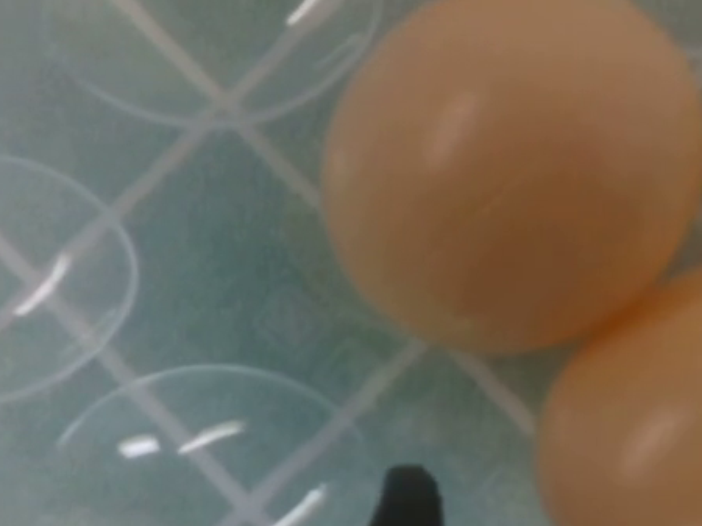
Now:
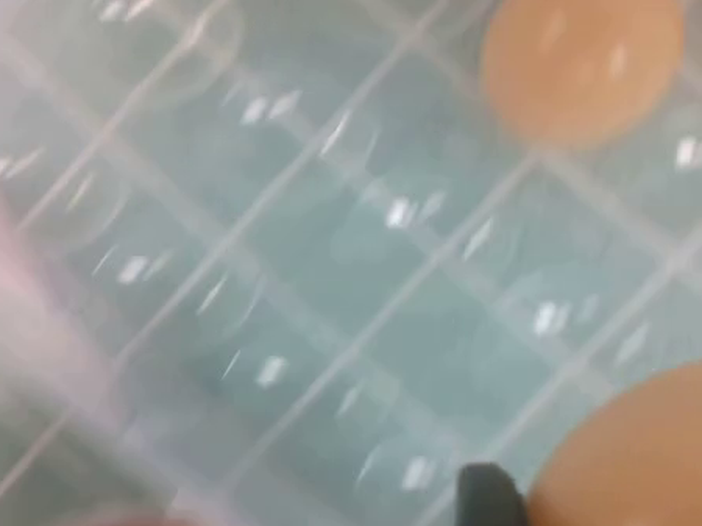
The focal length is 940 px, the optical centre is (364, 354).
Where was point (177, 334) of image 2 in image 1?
out of view
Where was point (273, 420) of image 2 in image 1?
out of view
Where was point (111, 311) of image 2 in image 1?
out of view
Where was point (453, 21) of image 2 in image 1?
[280, 101]
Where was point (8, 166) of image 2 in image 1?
out of view
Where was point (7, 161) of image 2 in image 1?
out of view
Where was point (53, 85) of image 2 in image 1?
out of view
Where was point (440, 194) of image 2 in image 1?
[243, 409]
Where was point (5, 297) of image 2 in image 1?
out of view
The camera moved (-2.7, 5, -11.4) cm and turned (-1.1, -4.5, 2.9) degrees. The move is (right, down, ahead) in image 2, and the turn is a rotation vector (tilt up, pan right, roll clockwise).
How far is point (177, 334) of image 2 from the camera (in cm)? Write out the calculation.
Match in image 1: out of view, so can't triangulate
Depth ≈ 26.6 cm
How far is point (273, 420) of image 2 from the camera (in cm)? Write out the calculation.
Match in image 1: out of view, so can't triangulate
Depth ≈ 26.2 cm
